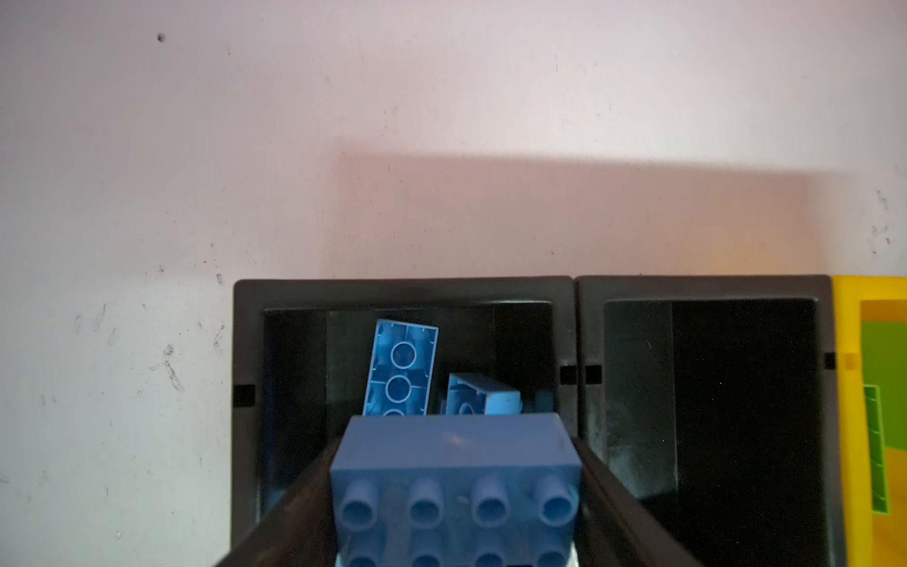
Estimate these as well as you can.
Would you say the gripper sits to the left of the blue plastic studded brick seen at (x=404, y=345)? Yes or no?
No
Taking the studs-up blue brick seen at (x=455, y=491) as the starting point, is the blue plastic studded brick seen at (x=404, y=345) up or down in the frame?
Up
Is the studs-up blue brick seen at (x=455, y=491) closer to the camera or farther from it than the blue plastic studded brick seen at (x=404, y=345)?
Closer
